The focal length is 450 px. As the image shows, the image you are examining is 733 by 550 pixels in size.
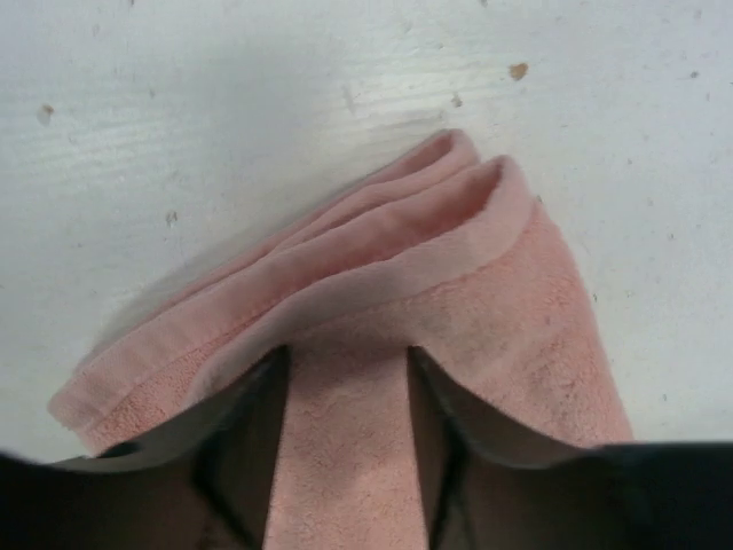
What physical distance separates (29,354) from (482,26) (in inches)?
7.49

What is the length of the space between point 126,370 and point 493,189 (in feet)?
0.430

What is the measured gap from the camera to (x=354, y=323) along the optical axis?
0.474 ft

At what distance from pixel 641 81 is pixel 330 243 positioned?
129 millimetres

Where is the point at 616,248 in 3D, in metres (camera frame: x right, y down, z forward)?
(0.101, -0.013, 0.184)

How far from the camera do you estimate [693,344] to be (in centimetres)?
21.0

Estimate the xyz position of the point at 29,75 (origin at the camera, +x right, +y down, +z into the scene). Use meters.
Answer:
(-0.099, -0.059, 0.127)

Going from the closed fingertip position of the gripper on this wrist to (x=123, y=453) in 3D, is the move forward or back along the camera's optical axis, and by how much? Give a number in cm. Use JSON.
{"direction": "back", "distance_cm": 8.0}

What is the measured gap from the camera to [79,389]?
0.144 m

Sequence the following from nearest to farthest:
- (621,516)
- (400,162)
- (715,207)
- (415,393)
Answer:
(621,516) < (415,393) < (400,162) < (715,207)

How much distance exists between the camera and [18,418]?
16.0cm

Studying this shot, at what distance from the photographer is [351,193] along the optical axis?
0.150 meters

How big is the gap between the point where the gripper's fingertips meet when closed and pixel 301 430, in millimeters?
36

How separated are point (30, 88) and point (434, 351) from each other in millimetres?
146

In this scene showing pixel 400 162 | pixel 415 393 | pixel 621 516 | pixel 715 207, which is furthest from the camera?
pixel 715 207

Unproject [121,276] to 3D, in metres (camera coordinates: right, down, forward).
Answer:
(-0.086, -0.001, 0.151)

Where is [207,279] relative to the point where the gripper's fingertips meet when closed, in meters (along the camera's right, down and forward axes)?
(-0.048, -0.024, 0.003)

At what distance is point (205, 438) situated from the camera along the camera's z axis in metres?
0.077

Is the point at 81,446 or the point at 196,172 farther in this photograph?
the point at 81,446

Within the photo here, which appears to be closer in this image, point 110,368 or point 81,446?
point 110,368

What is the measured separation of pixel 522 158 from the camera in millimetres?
163

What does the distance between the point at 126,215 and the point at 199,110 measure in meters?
0.042

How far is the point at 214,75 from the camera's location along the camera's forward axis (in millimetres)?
136

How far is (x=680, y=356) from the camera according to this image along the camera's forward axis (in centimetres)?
21.1

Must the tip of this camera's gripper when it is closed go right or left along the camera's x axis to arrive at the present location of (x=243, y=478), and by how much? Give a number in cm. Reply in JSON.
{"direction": "left", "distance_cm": 1.8}

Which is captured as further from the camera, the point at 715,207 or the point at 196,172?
the point at 715,207

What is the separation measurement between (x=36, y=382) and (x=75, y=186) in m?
0.073
